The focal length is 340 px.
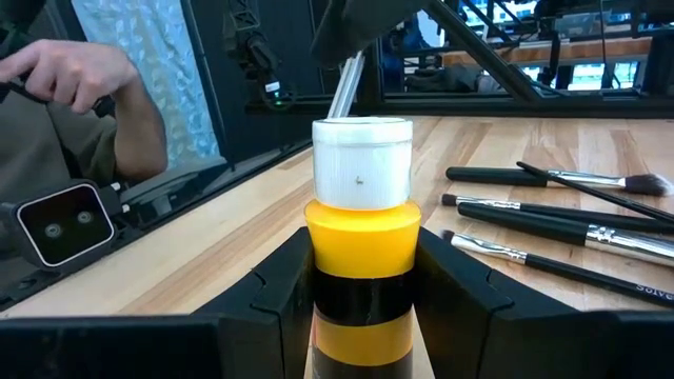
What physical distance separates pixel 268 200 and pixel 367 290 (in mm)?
218

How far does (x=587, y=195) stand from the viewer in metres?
0.237

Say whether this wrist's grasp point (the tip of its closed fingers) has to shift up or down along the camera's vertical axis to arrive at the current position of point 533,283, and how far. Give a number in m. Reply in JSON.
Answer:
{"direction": "down", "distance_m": 0.028}

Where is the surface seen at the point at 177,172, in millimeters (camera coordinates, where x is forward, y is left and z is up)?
(700, 319, 34)

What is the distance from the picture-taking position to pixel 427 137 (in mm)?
407

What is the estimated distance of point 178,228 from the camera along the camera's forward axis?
0.863ft

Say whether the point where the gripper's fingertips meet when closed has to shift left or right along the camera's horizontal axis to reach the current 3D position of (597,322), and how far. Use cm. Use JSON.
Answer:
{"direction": "right", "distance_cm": 1.9}

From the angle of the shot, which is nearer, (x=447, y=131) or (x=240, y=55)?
(x=447, y=131)

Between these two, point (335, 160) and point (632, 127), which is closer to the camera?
point (335, 160)

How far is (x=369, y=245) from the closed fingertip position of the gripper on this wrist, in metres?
0.026

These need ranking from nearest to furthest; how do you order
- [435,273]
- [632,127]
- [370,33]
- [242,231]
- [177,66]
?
[435,273], [370,33], [242,231], [632,127], [177,66]

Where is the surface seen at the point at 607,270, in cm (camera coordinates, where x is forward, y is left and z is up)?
(16.8, -13.5, -4.0)

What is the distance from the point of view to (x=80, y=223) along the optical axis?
0.221 m

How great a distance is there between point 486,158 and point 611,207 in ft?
0.388

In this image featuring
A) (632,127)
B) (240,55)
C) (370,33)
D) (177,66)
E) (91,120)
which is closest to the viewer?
(370,33)

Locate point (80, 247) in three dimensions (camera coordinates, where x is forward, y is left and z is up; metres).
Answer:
(0.221, 0.164, -0.039)

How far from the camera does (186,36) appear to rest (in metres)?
2.552

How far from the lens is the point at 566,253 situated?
18.4cm

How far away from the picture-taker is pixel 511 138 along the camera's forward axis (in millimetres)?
371

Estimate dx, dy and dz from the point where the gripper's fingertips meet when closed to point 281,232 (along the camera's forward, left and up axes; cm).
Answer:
(13.3, 4.7, -1.2)

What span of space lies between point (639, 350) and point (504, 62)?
458 mm

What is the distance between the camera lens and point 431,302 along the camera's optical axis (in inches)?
3.30

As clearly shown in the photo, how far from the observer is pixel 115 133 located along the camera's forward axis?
70.0 centimetres

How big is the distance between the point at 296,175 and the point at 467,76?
354mm

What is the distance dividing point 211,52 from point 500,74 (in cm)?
281.7

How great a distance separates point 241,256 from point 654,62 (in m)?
0.461
